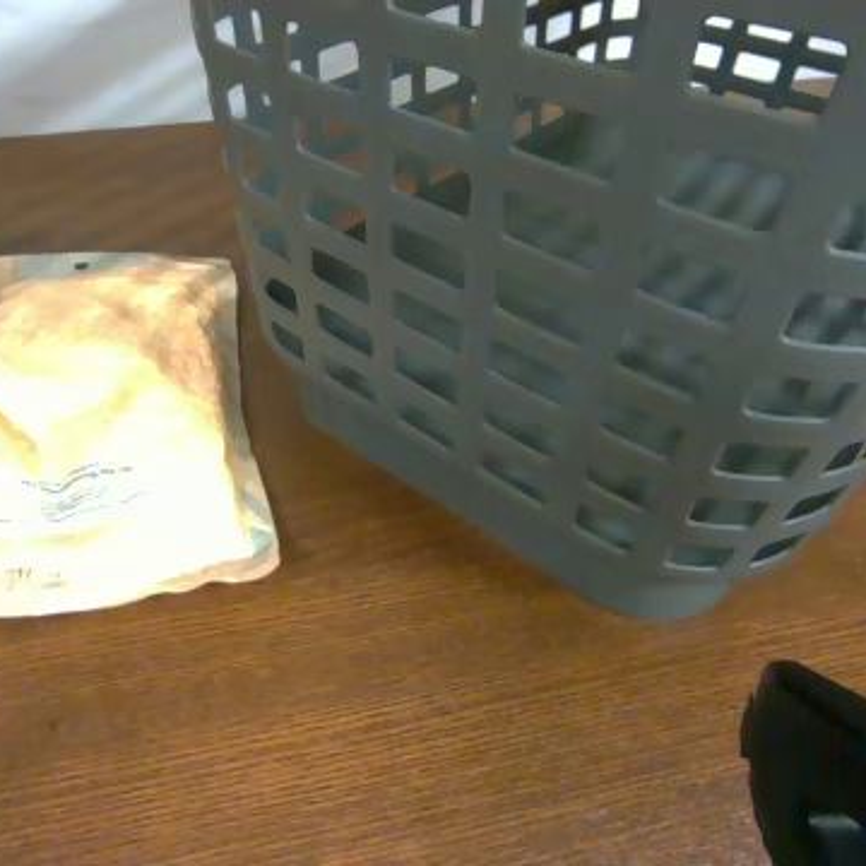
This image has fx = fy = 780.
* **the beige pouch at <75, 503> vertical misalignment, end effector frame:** down by 0.078 m
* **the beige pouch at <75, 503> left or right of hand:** left
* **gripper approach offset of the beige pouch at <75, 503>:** 0.177 m
